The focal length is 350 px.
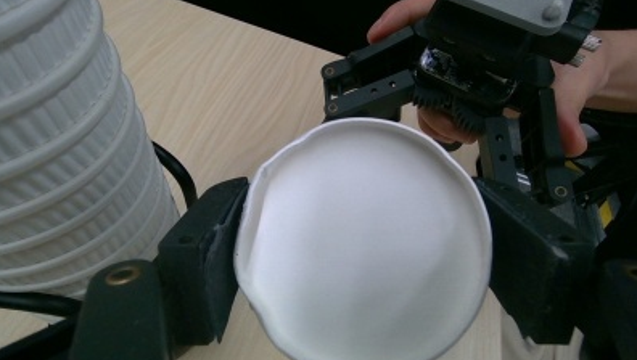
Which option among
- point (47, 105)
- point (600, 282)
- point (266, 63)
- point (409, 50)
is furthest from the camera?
point (266, 63)

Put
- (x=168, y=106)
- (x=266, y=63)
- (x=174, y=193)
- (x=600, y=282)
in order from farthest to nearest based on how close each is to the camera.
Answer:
(x=266, y=63)
(x=168, y=106)
(x=174, y=193)
(x=600, y=282)

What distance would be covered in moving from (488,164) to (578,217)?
4.653ft

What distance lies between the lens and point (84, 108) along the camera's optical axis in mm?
94

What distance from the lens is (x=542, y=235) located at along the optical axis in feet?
0.222

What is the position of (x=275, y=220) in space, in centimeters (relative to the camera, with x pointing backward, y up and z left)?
(-8.5, -1.0, 1.0)

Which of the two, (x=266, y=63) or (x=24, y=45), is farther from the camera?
(x=266, y=63)

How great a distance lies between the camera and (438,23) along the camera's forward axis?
0.162 metres

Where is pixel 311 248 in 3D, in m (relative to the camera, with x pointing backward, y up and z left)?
(-0.082, -0.016, 0.002)

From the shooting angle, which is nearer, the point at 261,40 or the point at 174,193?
the point at 174,193

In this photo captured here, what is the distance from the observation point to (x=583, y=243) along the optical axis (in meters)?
0.064

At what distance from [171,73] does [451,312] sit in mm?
401

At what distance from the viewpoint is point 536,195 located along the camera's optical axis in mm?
160

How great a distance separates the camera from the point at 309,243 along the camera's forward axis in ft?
0.270

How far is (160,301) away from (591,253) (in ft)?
0.254

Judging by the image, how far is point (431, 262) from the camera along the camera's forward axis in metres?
0.078

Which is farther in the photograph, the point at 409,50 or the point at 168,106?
the point at 168,106

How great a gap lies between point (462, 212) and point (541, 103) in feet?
0.395

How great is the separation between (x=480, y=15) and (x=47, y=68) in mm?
163

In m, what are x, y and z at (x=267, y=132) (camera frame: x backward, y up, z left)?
(-0.364, 0.049, 0.052)

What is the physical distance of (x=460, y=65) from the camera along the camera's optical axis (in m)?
0.174

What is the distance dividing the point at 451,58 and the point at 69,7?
0.158 metres

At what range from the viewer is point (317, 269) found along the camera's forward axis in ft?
0.265
